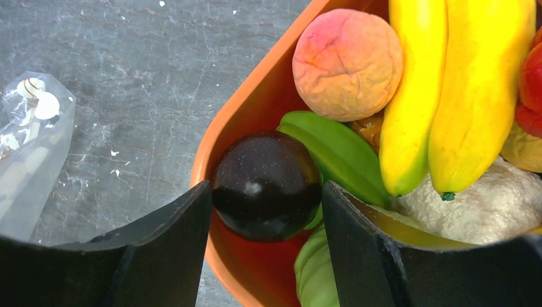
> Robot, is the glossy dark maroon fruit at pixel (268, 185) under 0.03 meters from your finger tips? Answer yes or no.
yes
